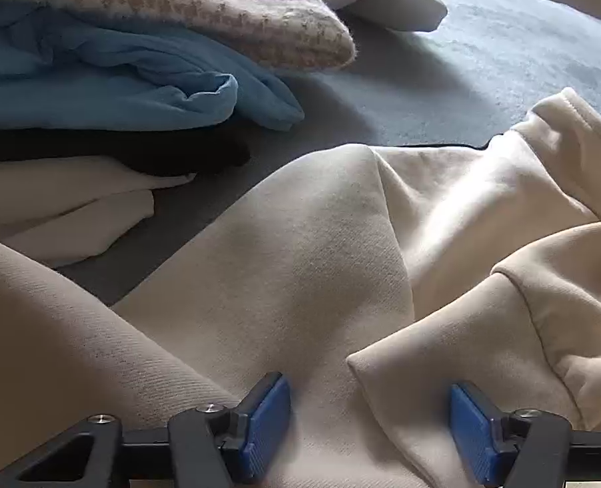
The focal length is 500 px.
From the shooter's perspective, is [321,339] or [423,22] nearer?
[321,339]

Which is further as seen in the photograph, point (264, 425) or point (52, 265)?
point (52, 265)

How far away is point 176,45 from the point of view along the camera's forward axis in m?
0.215

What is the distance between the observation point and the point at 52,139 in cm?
18.6

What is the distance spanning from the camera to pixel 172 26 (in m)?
0.219

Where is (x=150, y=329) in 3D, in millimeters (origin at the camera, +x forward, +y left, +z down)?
(167, 53, 29)

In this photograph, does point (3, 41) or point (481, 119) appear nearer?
point (3, 41)

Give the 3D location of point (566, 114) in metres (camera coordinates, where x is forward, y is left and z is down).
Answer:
(0.256, -0.153, -0.079)

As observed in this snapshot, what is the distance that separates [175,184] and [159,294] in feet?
0.227

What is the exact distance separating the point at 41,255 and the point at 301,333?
112mm

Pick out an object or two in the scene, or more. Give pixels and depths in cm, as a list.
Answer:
- beige sweatshirt (300, 261): 17.7 cm
- blue garment (0, 55): 18.2 cm
- blue-grey bed (534, 55): 46.9 cm
- collar (594, 128): 23.8 cm

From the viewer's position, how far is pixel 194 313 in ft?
0.563

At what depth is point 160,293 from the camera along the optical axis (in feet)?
0.579

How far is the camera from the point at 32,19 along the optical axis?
0.194 metres

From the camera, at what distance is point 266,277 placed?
0.177m

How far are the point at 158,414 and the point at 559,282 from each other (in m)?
0.139

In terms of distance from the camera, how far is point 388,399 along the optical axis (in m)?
0.145

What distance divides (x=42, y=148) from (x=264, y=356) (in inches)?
4.85
